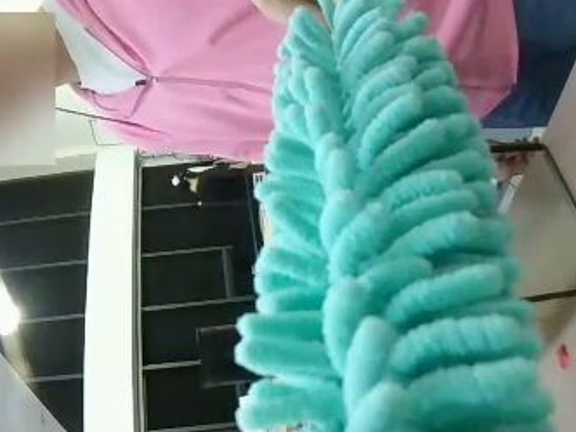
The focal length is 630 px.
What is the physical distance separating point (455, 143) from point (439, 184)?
1.4 centimetres

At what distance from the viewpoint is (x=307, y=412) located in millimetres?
112

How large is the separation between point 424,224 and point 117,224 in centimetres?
490.2

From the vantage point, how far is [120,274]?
15.282ft

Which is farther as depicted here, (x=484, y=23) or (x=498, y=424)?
(x=484, y=23)

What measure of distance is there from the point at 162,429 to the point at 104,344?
754 mm

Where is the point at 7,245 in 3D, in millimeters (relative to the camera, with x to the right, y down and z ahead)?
(-2275, 205, 4779)

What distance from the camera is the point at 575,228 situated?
0.690 m

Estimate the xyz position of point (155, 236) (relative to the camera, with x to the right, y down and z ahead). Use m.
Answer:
(-1.041, 0.153, 4.866)

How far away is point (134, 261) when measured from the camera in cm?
470.7

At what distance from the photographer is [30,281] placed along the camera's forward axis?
4.670 metres

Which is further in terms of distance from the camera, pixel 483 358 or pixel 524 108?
pixel 524 108

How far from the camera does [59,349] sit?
4475 millimetres

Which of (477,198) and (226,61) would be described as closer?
(477,198)

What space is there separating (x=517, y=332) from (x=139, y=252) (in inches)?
189.74

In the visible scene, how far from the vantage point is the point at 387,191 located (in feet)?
0.425

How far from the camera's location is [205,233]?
16.102 feet
